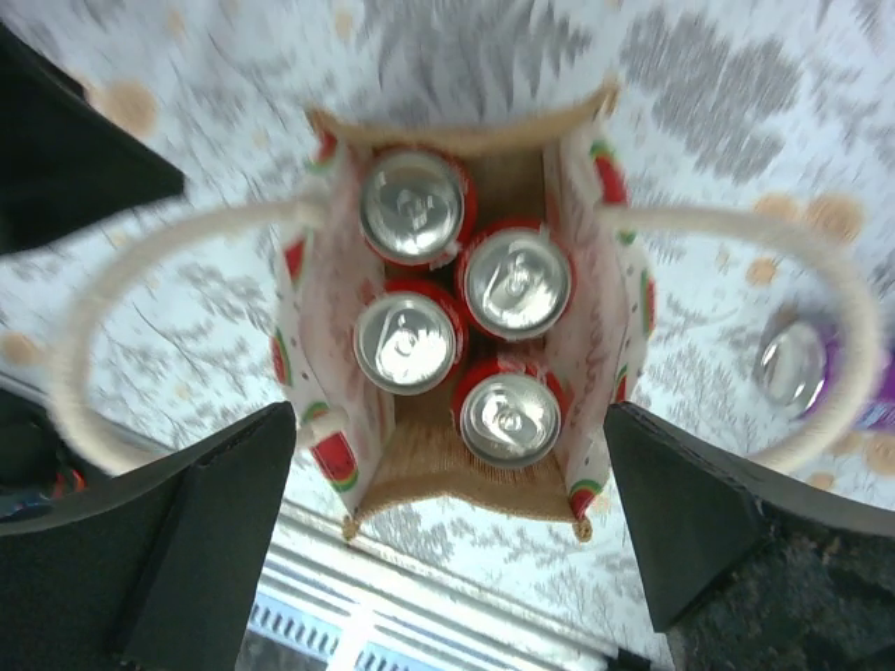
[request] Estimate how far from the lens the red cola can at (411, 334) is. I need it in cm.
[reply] 28.8 centimeters
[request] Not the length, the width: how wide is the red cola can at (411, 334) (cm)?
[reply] 5.5 centimeters
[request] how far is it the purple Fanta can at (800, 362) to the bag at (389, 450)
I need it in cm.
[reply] 27.2 centimeters
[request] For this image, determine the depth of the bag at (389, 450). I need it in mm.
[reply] 346 millimeters
